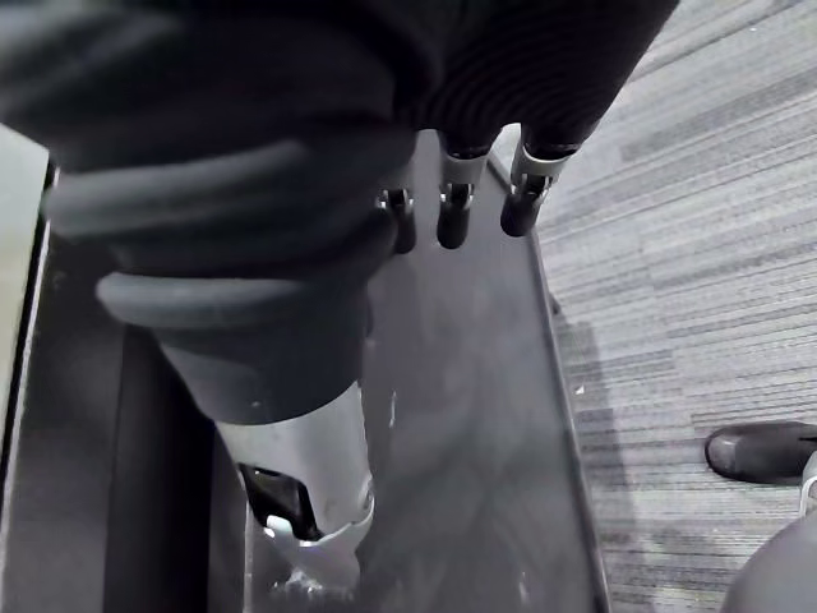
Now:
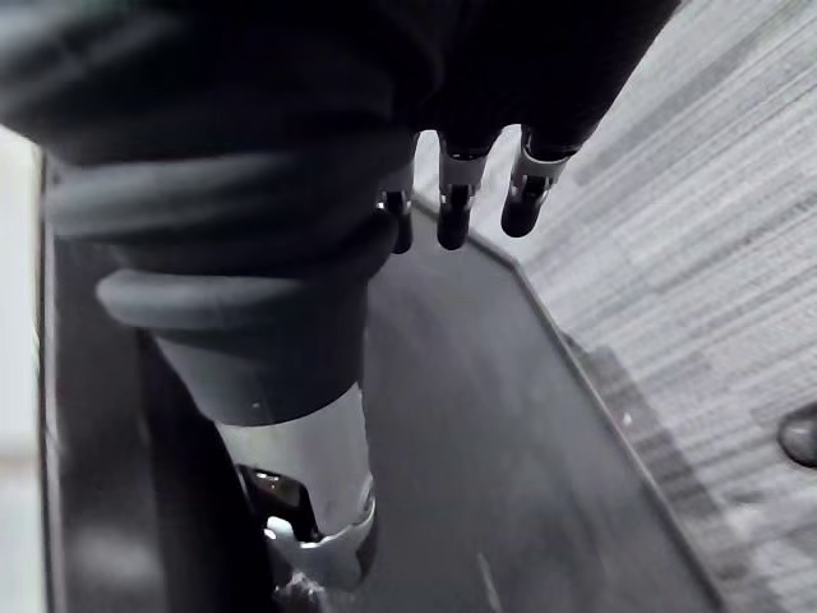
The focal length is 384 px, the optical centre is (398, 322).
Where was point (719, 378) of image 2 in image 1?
[677, 379]
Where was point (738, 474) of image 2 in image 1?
[658, 463]
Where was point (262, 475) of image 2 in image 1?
on the gripper
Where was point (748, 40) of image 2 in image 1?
out of view
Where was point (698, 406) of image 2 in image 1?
[648, 397]
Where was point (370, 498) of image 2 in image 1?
on the gripper
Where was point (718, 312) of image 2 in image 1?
[701, 320]
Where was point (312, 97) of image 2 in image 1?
on the gripper
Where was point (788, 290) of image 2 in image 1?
[773, 319]
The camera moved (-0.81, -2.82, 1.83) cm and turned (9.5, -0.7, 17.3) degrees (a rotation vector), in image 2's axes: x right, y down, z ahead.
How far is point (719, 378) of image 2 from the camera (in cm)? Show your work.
In image 1: (677, 379)
Lens distortion: small
Without the rotation = (677, 379) rotated by (-9.5, 0.7, -17.3) degrees = (704, 355)
Disparity in y = 355 − 378 = -23 px
Pixels from centre = 355 − 322 = 33 px
Depth = (focal length × move down − pixels from centre × move ahead) / disparity = (384 × (-2.82) − 33 × 1.83) / (-23) = (-1082.88 − 60.39) / (-23) = -1143.27 / (-23) = 49.7 cm
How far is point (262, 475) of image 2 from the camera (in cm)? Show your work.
In image 1: it moves with the camera, so can't triangulate
Depth ≈ 7.0 cm
